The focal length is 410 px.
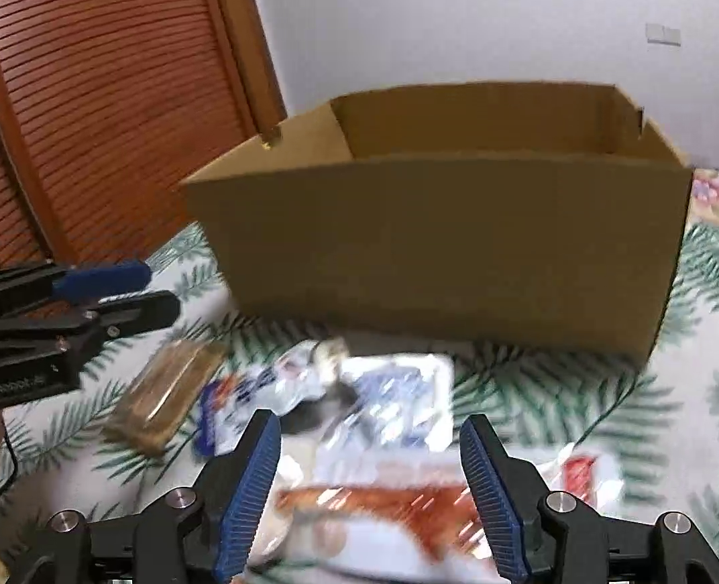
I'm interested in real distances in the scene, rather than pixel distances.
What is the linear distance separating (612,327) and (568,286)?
0.04 m

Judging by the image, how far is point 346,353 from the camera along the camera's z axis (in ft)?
0.83

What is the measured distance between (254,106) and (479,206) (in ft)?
3.86

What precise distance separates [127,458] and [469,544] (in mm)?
220

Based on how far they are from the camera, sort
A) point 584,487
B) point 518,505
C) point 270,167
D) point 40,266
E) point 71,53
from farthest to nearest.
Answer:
point 71,53 > point 270,167 > point 40,266 > point 584,487 > point 518,505

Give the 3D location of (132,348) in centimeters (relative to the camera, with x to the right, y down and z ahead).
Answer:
(-20.6, 4.9, 33.2)

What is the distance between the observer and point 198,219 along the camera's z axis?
27.9cm

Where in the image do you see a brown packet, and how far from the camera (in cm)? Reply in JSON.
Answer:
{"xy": [166, 398], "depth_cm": 24.3}

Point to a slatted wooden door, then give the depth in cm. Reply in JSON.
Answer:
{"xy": [79, 36], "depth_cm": 61.7}

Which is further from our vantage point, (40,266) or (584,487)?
(40,266)

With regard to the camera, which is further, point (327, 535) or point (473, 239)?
point (473, 239)

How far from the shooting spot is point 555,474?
0.16m

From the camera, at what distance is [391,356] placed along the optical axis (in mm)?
261

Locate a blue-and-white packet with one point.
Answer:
[247, 398]

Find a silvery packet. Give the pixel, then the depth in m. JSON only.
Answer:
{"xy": [394, 398], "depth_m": 0.212}

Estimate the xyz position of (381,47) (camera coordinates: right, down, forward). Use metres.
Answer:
(0.098, -1.184, 1.751)

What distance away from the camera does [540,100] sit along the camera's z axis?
0.34 m

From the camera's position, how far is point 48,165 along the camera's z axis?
2.065ft

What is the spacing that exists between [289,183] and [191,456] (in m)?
0.17

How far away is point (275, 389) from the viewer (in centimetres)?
22.4

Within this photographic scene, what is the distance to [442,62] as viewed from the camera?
66.62 inches
